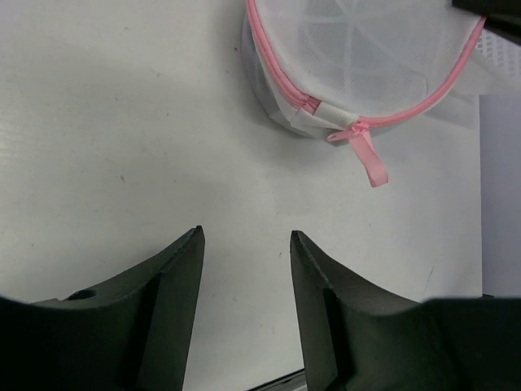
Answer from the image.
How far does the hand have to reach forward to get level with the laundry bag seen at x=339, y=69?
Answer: 4.5 in
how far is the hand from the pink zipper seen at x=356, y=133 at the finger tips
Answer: 4.0 in
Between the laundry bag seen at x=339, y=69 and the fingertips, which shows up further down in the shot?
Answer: the fingertips
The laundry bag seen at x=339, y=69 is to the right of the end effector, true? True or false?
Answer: true
